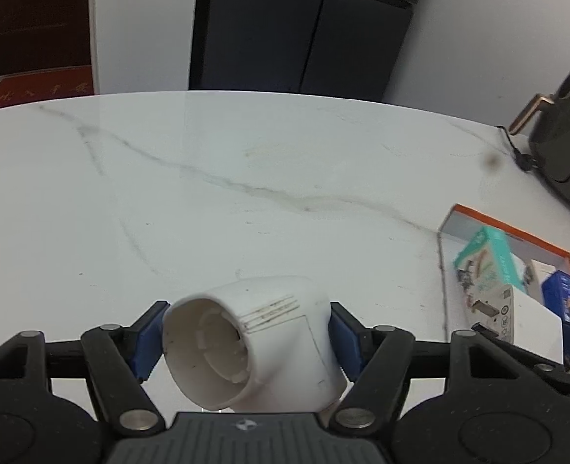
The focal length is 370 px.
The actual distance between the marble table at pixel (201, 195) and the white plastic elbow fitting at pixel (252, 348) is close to 32.2cm.
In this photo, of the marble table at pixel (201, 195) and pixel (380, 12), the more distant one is pixel (380, 12).
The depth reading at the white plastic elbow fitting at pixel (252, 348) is 9.8cm.
